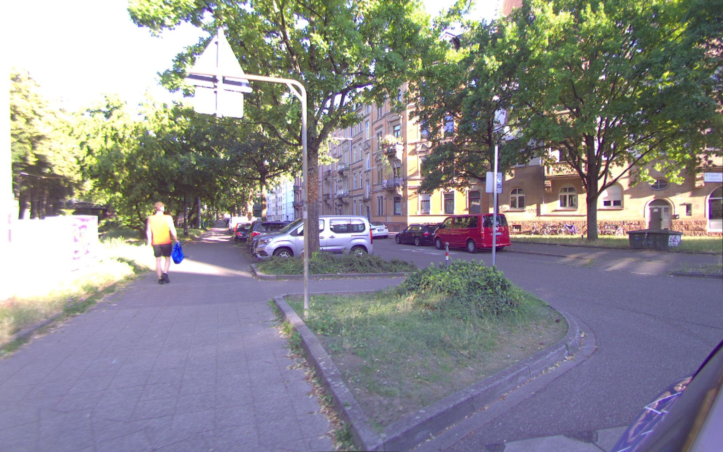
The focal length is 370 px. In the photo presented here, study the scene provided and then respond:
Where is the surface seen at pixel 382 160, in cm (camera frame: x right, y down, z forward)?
(292, -678, 4300)

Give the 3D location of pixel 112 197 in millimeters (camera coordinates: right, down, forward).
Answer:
(-14323, -1370, 21886)

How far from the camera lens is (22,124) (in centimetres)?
3349

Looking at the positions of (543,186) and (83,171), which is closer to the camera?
(83,171)

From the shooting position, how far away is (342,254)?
13487 millimetres

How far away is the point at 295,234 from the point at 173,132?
14.7 m

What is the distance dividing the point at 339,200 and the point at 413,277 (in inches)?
1936

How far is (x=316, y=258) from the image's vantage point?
36.0 feet

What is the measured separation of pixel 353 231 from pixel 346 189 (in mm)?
40335

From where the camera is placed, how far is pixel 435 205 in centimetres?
3715

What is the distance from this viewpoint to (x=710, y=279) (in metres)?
9.54

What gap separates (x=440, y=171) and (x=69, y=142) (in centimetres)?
2224

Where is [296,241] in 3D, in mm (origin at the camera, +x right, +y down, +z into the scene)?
(-2109, 658, 12991)

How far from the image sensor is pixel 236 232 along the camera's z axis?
80.7 ft

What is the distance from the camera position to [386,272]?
10.4 meters

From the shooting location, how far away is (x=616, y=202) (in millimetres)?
28659

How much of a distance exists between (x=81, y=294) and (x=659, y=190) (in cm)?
3377

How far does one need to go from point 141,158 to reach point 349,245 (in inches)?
812

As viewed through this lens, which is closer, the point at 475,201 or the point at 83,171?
the point at 83,171

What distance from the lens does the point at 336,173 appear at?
5986cm

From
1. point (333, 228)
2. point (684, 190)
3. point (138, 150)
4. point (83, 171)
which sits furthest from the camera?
point (684, 190)

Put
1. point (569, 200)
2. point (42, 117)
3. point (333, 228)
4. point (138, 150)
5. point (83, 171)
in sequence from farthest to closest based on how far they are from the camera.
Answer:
1. point (42, 117)
2. point (569, 200)
3. point (83, 171)
4. point (138, 150)
5. point (333, 228)

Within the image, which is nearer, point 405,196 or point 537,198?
point 537,198
